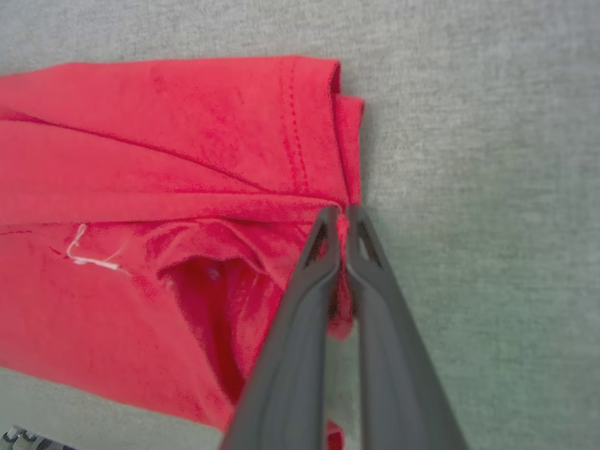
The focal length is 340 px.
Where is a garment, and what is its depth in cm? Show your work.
Pixel: (117, 188)
Opposite edges: (127, 63), (127, 403)
Size in the image = 403 - 63 = 340 px
Real size: about 14.1 cm
Depth = focal length * real size / size in the image = 340 * 14.1 / 340 = 14.1 cm
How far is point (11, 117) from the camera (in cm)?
15.5
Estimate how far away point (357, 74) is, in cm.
11.2
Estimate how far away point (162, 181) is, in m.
0.129
